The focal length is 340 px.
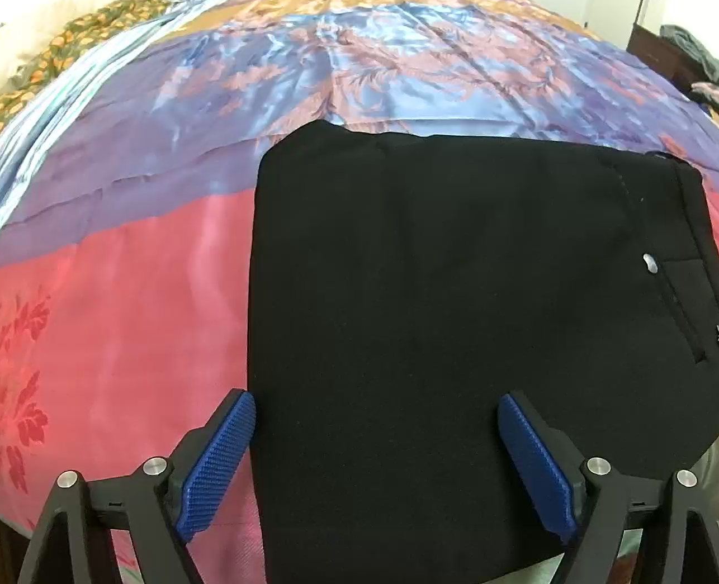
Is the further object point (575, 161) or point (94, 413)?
point (575, 161)

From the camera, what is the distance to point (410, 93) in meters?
0.29

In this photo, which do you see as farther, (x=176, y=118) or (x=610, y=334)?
(x=176, y=118)

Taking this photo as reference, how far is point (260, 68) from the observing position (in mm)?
355

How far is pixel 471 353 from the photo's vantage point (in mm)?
124

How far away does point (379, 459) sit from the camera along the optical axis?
107 mm

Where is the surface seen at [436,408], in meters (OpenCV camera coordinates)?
(0.027, 0.041, 0.114)

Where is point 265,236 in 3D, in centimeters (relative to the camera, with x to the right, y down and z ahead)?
(-4.7, -2.8, 16.6)

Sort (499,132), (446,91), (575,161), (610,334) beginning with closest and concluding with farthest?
(610,334)
(575,161)
(499,132)
(446,91)

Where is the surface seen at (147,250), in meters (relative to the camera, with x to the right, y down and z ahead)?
(-0.144, -0.029, 0.202)

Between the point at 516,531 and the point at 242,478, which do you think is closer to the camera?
the point at 516,531

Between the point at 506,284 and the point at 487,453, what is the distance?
0.07 meters

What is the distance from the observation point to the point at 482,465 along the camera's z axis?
4.00 inches

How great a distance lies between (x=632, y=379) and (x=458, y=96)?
295 millimetres

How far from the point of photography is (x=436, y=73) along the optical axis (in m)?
0.32

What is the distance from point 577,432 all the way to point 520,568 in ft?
0.18

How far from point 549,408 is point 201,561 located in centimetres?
15.4

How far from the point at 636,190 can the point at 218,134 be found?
13.11 inches

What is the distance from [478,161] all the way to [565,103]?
0.25m

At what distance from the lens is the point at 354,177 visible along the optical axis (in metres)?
0.18

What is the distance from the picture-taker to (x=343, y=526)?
9.6 cm

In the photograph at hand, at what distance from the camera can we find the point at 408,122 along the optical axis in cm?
26.7

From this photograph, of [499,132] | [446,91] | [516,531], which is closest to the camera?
[516,531]
